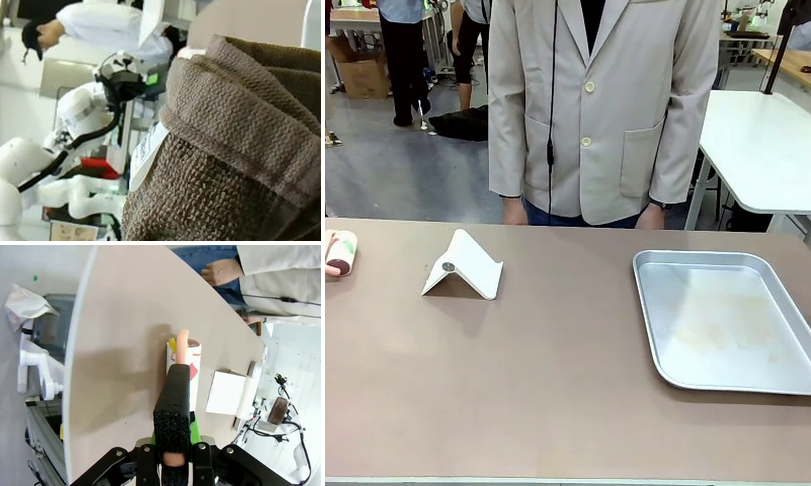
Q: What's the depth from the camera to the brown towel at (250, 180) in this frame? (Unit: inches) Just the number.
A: 4.7
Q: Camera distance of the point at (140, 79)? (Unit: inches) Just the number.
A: 50.6
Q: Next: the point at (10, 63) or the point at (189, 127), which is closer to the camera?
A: point at (189, 127)
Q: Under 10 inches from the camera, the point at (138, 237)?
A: Yes
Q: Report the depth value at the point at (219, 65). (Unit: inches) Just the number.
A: 5.0
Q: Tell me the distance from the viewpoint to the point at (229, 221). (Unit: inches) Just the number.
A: 4.6
